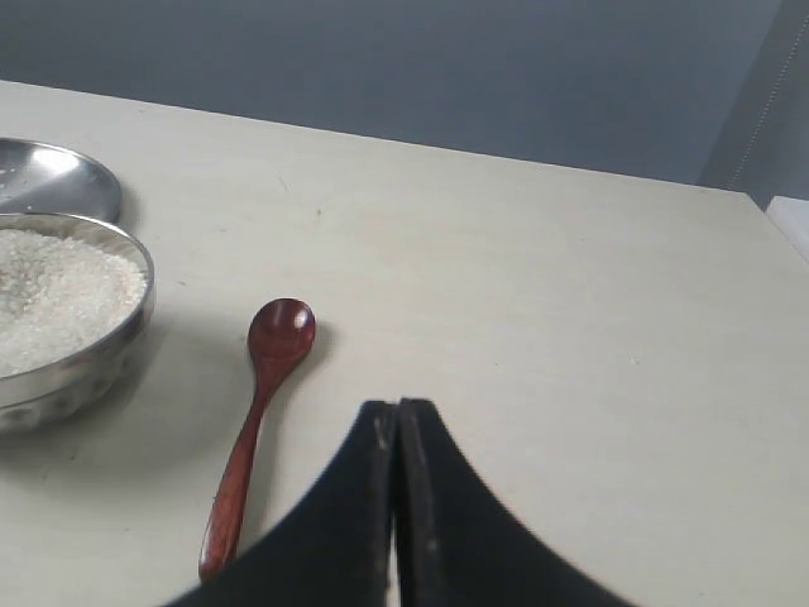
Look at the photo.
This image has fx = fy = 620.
1. Is the rice less than 20 cm from where the fingers end?
[1] Yes
[2] No
[2]
2. fingertips to the bowl located at column 43, row 395 under 31 cm?
[1] No
[2] Yes
[2]
3. The spoon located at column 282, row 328, relative to the gripper: left side or right side?
[1] right
[2] left
[2]
4. With 50 cm more along my pointing direction, would I still be short of the spoon?
[1] Yes
[2] No
[2]
